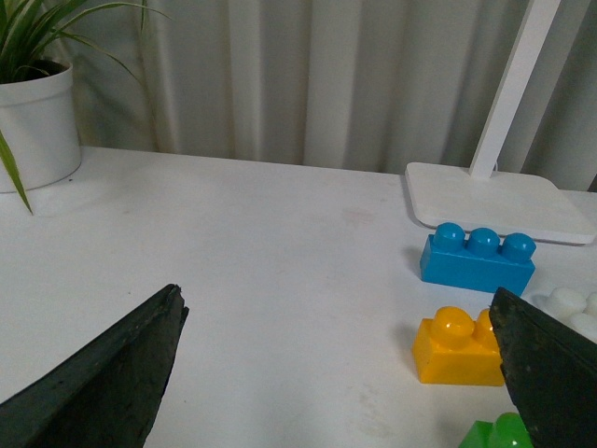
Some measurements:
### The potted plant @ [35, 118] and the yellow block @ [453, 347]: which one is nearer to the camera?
yellow block

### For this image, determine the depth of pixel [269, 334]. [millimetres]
322

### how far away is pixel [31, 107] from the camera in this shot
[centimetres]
45.3

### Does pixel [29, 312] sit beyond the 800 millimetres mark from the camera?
nope

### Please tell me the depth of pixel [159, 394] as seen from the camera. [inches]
3.4

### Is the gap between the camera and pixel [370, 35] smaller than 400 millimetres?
nope

